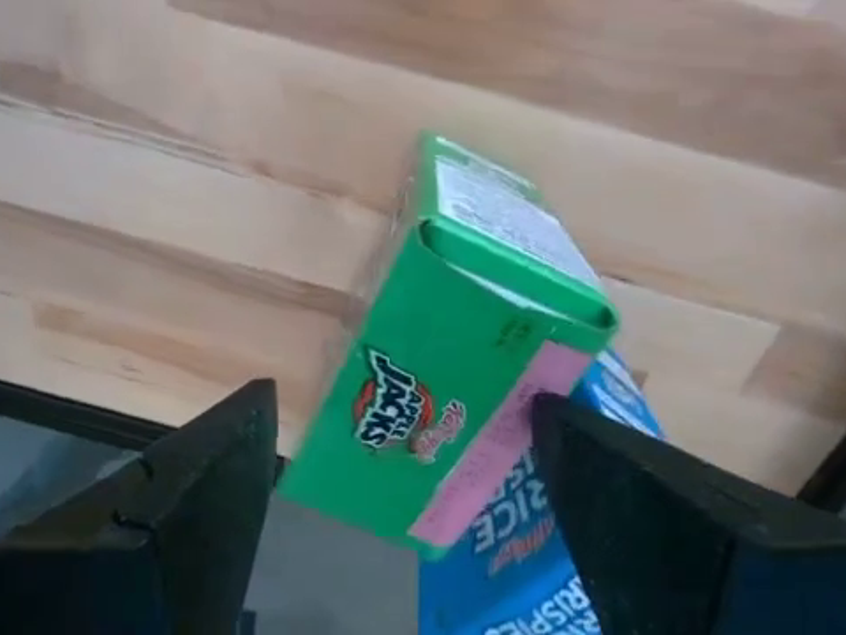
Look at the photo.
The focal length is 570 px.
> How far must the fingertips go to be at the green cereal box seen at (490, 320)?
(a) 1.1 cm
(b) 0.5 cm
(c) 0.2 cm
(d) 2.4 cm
d
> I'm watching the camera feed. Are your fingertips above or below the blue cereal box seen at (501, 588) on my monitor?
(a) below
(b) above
b
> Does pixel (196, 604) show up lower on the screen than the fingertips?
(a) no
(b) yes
b
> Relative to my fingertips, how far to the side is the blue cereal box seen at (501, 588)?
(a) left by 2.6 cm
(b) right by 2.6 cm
b
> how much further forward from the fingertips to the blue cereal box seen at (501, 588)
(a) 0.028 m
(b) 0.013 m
b
